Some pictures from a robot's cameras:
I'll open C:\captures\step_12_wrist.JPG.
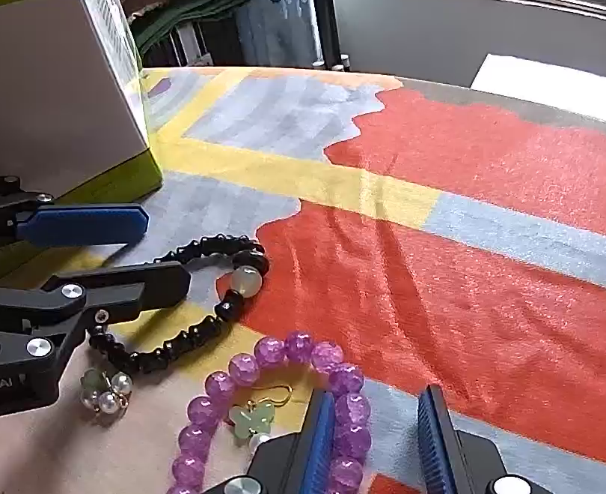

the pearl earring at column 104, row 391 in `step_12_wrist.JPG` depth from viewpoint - 14.5 cm
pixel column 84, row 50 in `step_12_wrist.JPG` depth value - 17.0 cm
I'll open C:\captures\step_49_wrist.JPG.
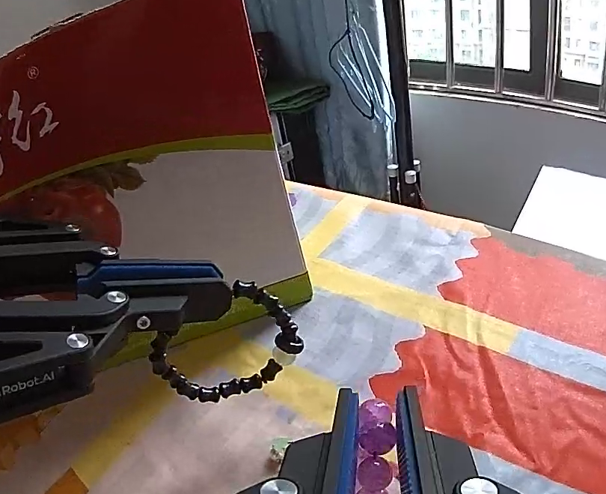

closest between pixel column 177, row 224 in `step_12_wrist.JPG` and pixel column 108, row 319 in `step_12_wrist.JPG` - pixel column 108, row 319 in `step_12_wrist.JPG`
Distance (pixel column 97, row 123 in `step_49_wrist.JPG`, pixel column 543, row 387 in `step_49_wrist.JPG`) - 27.0 cm
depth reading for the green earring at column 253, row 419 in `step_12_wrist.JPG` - 13.0 cm
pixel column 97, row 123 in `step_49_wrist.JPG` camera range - 21.4 cm
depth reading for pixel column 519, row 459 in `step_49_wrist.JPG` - 18.4 cm
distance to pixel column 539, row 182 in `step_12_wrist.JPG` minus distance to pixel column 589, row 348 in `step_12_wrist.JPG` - 5.4 cm
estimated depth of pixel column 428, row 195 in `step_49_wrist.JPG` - 122.6 cm
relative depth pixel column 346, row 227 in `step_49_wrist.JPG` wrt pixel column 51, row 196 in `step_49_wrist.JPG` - 14.3 cm
